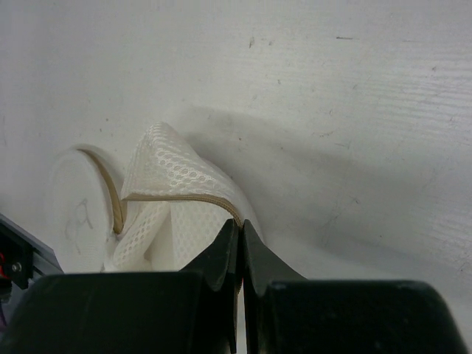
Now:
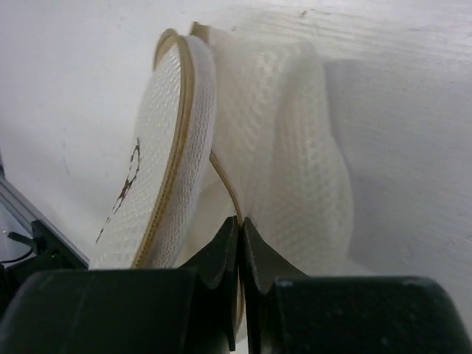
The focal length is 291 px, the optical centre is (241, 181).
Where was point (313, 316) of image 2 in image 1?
on the gripper
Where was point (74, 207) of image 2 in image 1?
[8, 177]
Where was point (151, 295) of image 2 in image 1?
on the gripper
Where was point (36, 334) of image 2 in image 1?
on the gripper
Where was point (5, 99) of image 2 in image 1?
out of view
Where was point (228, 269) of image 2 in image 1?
on the gripper
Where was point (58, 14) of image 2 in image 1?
out of view
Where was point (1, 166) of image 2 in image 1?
out of view
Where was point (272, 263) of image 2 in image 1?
on the gripper
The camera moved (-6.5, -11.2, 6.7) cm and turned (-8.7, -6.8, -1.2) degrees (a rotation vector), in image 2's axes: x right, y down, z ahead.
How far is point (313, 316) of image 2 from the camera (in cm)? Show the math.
In image 1: it moves with the camera, so can't triangulate
Depth: about 3.1 cm
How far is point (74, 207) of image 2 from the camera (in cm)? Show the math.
In image 1: (8, 177)
Lens distortion: small
Corrected for the turn = (8, 177) rotated by (8.7, 6.8, 1.2) degrees = (58, 130)
Shift in y = 130 - 207 = -77 px
Pixels from centre = 130 - 181 = -51 px
Depth = (focal length * move down - pixels from centre * move ahead) / shift = (291 * (-11.2) - (-51) * 6.7) / (-77) = (-3259.2 - (-341.7)) / (-77) = -2917.5 / (-77) = 37.9 cm
